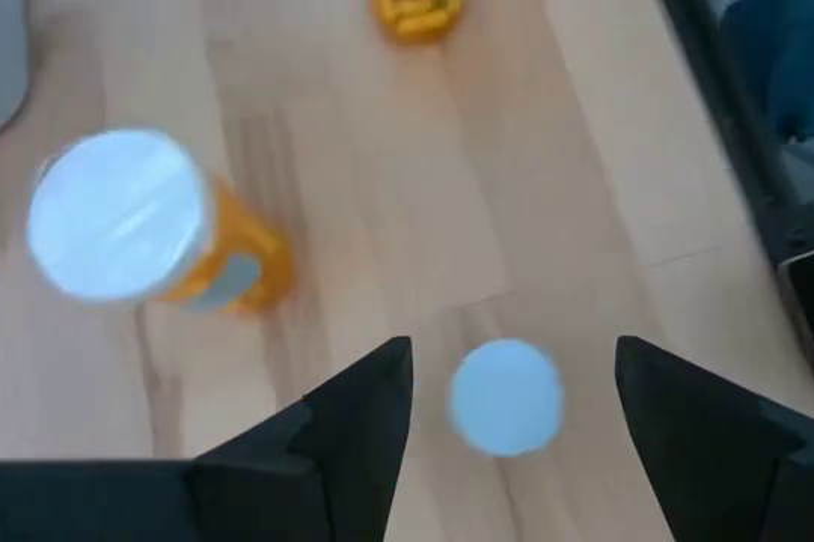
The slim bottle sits 0.4 inches from the gripper's fingertips.
